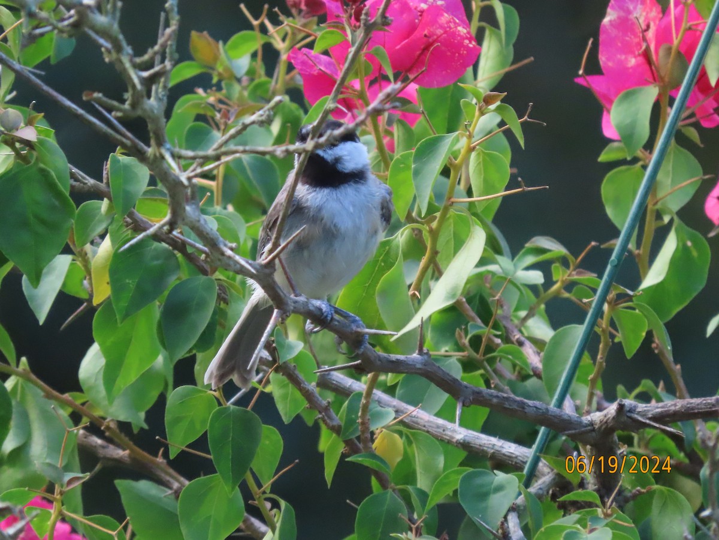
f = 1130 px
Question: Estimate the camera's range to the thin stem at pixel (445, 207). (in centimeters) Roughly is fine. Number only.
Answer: 35

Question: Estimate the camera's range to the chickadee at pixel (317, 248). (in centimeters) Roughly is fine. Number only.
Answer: 46

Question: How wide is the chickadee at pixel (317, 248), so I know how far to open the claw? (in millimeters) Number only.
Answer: 45

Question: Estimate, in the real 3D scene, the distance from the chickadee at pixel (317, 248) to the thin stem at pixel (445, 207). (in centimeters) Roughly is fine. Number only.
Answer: 12

